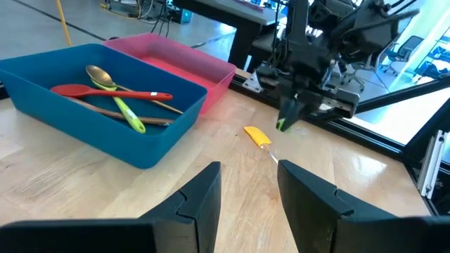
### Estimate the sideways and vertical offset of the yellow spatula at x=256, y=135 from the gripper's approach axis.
The gripper should go 4.8 cm right and 11.1 cm down.

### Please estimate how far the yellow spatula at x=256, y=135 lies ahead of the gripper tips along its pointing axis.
About 32.0 cm along the axis.

